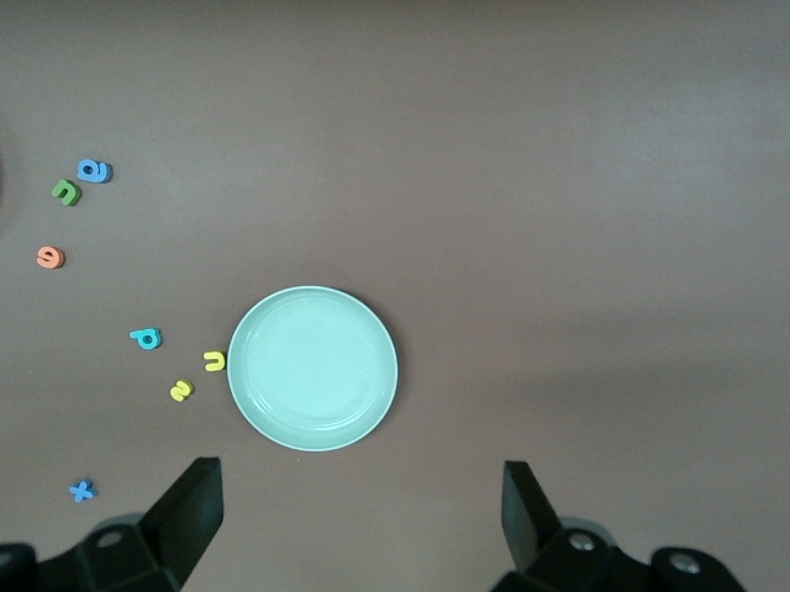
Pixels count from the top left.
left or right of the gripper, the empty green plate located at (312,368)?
left
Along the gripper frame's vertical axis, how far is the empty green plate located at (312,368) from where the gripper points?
72 mm down
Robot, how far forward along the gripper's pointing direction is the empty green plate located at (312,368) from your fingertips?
405 mm
